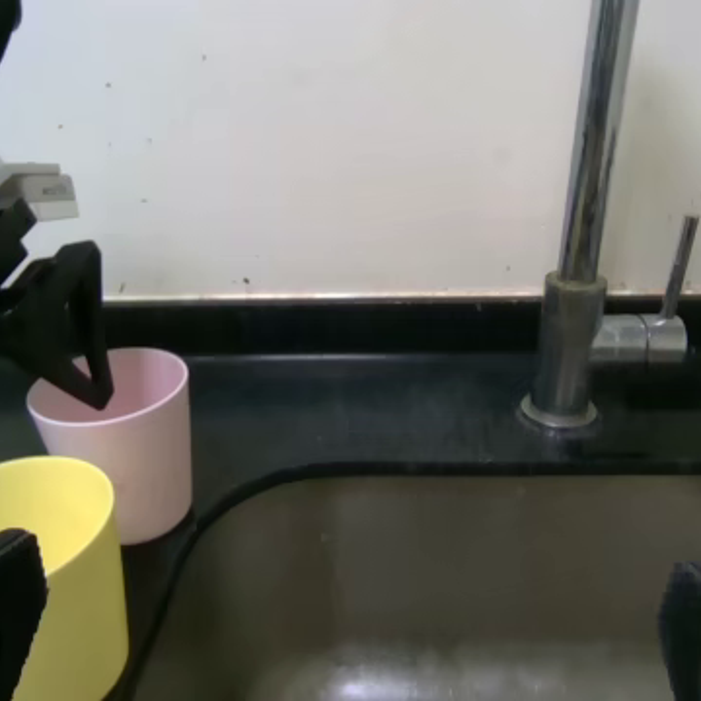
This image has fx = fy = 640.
If a scanner moves across this frame right to left, which of the yellow cup at pixel (x=82, y=614) or the faucet at pixel (x=590, y=215) gets scanned earlier?
=> the faucet
Passing an item from the spot of the faucet at pixel (x=590, y=215) to the spot of the yellow cup at pixel (x=82, y=614), which image direction does it move: right or left?
=> left
Using a depth slice that isolates whichever of the faucet at pixel (x=590, y=215) and the yellow cup at pixel (x=82, y=614) is nearer, would the slice exclude the yellow cup at pixel (x=82, y=614)?
=> no
